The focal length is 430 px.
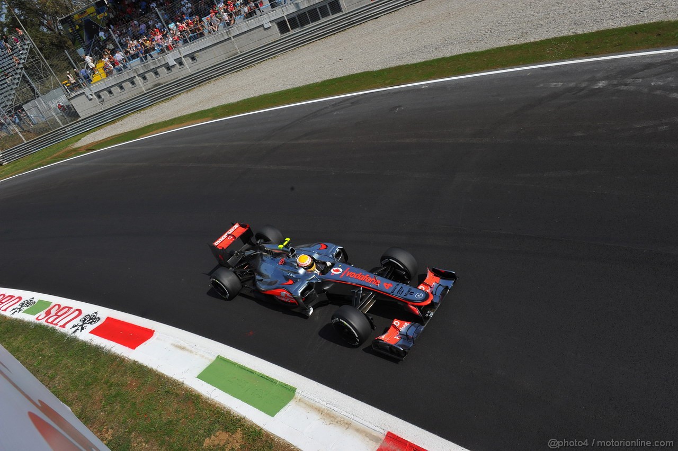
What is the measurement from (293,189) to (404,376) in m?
6.61

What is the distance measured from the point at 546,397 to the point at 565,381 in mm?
335

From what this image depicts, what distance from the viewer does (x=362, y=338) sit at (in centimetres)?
652

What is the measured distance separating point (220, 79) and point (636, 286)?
83.1 feet

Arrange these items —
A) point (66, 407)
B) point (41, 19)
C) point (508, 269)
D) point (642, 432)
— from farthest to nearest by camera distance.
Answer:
point (41, 19), point (508, 269), point (642, 432), point (66, 407)

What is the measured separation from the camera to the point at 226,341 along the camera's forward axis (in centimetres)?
770

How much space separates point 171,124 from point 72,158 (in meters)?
5.56

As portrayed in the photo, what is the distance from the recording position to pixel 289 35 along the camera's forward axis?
26016mm

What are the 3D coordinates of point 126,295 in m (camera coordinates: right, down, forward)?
(-4.88, 1.61, 9.81)

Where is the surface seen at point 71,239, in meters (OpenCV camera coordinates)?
(-8.25, 0.43, 13.17)

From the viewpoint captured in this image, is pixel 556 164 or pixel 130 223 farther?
pixel 130 223

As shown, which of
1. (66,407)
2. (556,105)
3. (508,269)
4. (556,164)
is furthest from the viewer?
(556,105)

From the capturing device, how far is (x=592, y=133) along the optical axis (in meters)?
9.41

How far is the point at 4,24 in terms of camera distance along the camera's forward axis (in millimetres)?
44906

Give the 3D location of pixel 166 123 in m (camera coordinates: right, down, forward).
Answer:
(-9.02, -5.34, 22.28)

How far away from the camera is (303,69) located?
71.3ft

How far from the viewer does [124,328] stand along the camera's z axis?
8.66 meters

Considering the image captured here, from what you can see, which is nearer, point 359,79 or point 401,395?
point 401,395

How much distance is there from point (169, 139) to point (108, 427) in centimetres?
1505

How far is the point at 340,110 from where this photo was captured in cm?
1520

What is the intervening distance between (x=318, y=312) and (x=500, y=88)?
8.98 m

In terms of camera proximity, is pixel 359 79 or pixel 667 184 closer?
pixel 667 184

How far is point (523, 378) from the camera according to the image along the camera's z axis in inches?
218
